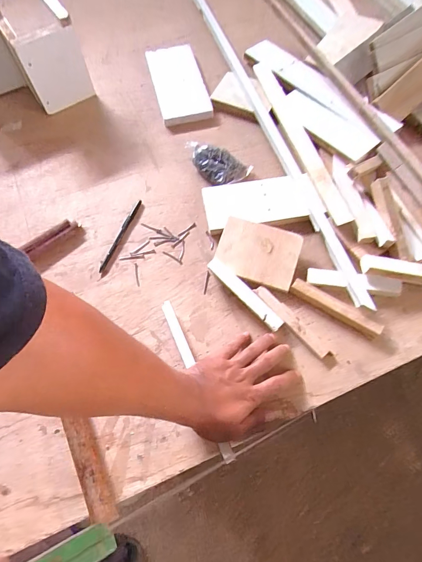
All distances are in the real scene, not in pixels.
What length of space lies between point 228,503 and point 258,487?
0.10 meters

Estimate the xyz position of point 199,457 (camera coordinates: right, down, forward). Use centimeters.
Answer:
(-1.5, 22.8, 44.7)

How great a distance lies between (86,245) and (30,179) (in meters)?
0.18

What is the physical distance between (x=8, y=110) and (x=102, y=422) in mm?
628

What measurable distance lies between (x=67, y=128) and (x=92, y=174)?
0.12 meters

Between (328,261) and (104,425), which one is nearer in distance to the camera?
(104,425)

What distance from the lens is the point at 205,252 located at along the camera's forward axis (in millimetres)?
574

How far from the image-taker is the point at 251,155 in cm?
65.1

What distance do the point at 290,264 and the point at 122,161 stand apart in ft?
1.22

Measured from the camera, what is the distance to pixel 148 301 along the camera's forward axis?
53.9 cm

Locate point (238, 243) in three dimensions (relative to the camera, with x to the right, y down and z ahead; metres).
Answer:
(0.043, -0.059, 0.541)

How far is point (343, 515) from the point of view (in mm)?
996

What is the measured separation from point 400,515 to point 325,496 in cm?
22.0

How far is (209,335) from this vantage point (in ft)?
1.69

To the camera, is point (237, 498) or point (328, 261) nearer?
point (328, 261)

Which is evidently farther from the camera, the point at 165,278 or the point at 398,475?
the point at 398,475

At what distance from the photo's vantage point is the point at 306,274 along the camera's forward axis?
1.748ft

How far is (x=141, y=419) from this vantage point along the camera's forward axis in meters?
0.47

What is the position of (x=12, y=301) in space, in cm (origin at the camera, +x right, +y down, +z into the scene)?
(-11.0, 1.1, 19.1)

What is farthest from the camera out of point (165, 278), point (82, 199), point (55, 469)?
point (82, 199)

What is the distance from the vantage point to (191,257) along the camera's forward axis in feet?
1.86

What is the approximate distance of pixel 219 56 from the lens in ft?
2.47

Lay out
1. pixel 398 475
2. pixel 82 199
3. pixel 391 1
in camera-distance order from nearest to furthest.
pixel 82 199
pixel 391 1
pixel 398 475
